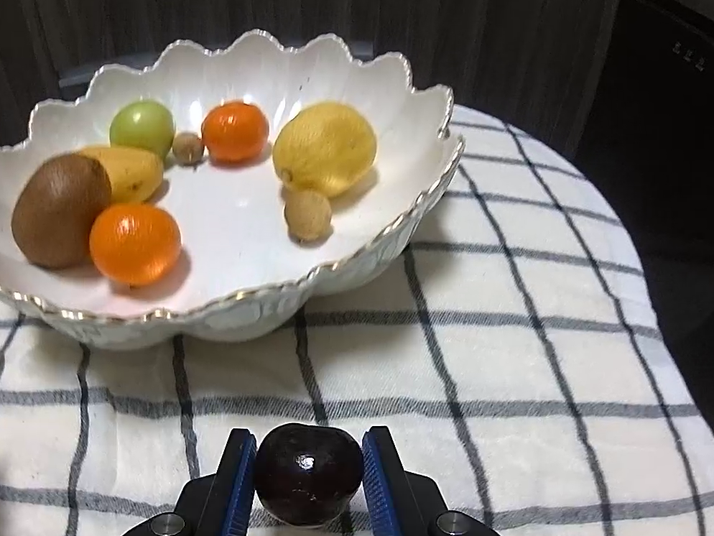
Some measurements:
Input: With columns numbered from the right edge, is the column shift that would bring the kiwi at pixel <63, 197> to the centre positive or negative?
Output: Negative.
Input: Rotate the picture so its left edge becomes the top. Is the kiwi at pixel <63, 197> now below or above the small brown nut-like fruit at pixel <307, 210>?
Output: Above.
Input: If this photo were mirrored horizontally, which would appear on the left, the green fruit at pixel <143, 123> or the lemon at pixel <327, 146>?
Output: The lemon.
